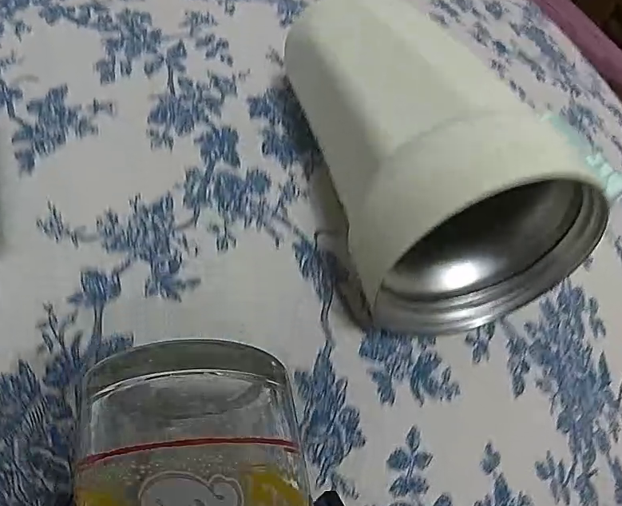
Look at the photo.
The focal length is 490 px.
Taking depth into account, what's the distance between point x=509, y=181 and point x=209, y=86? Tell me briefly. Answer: A string stretched from point x=509, y=181 to point x=209, y=86 would measure 15.8 cm.
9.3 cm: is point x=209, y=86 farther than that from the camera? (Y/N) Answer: Y.
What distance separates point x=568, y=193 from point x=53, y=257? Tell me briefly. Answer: Straight-line distance, point x=568, y=193 to point x=53, y=257: 18.1 cm.
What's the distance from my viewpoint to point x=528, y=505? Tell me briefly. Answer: From where the picture was taken, point x=528, y=505 is about 16.4 cm away.
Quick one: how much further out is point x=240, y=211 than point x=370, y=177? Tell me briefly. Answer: Behind point x=370, y=177, at a greater camera distance, sits point x=240, y=211, by 4.3 cm.
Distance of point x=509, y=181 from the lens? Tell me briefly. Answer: From the lens, point x=509, y=181 is about 11.5 cm away.
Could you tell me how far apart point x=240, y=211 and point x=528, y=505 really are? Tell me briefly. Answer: The distance separating point x=240, y=211 and point x=528, y=505 is roughly 16.2 cm.
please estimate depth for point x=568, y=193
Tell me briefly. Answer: The z-distance from the camera to point x=568, y=193 is 15.7 cm.
